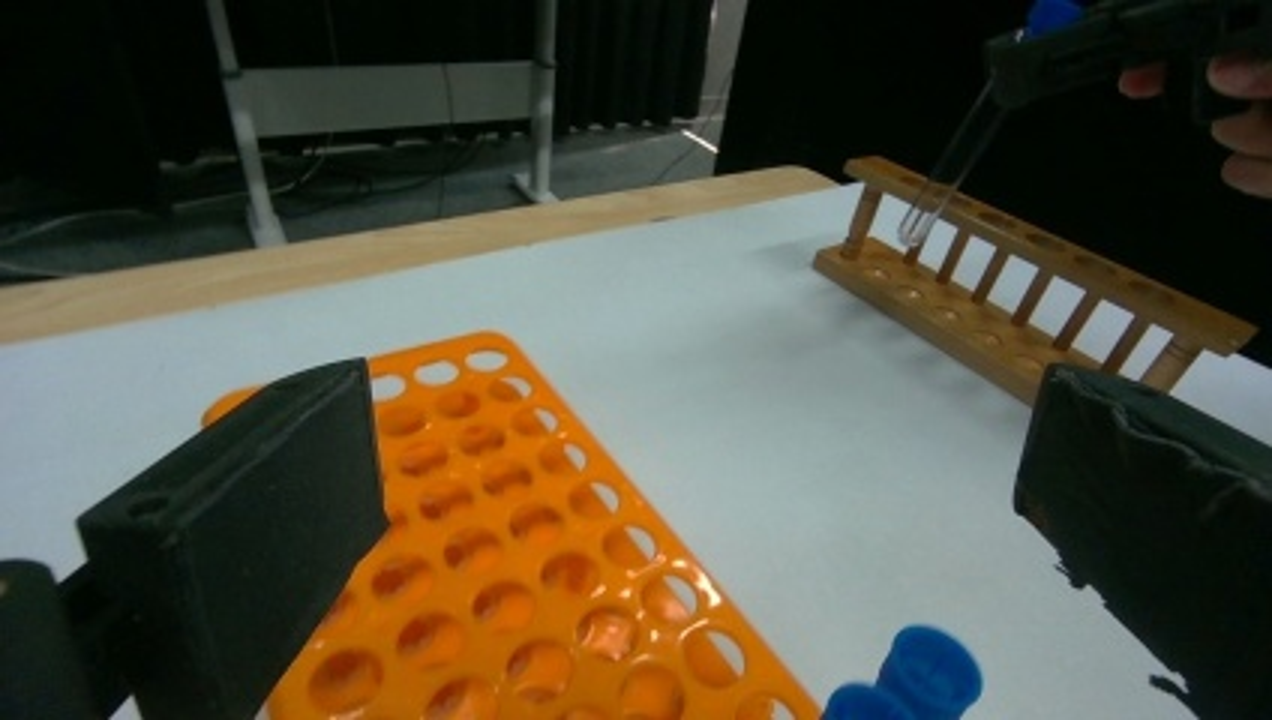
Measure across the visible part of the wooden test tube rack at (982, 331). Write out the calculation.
Actual span ≈ 9.1 cm
Edges: (990, 380), (1055, 238)
Span in the image = √((1055 - 990)² + (380 - 238)²) = 156 px
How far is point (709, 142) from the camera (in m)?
2.634
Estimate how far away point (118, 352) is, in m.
0.327
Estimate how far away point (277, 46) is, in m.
1.649
